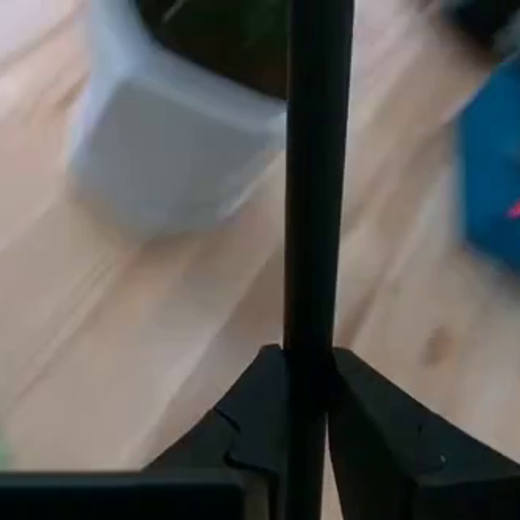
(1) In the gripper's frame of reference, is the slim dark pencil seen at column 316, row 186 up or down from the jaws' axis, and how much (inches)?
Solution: up: 1.6 inches
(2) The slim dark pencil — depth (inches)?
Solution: ~3.4 inches
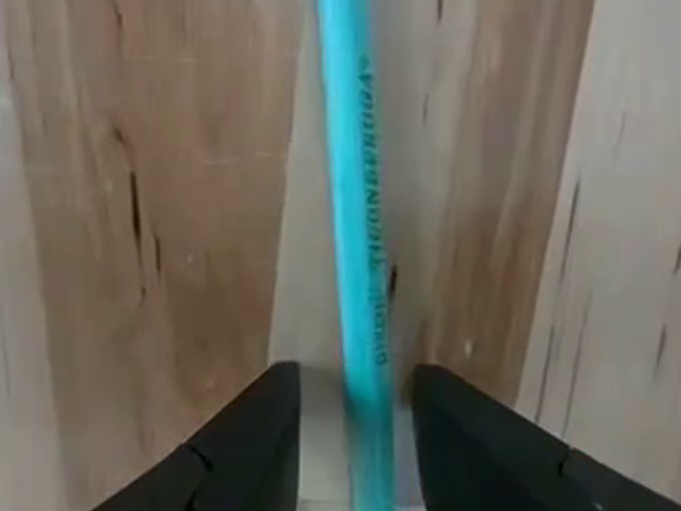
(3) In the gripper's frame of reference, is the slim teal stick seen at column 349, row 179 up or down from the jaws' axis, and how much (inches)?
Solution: up: 1.5 inches
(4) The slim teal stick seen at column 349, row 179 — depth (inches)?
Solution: ~3.7 inches
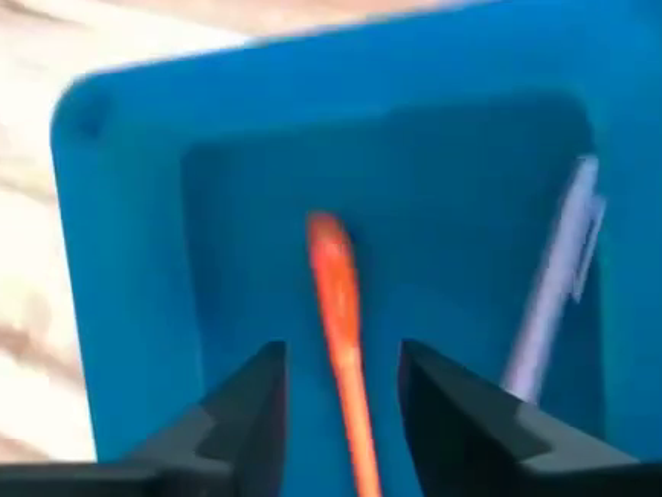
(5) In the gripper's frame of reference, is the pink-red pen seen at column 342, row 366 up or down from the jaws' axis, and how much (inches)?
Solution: down: 1.9 inches
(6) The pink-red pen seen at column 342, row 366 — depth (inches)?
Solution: ~7.9 inches
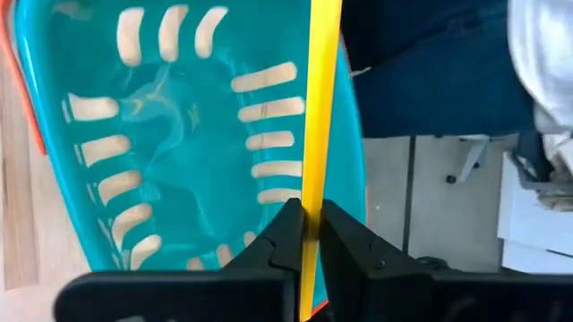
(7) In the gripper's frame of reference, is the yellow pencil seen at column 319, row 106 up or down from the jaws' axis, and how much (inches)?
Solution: up: 1.7 inches
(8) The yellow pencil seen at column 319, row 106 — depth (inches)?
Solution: ~3.3 inches
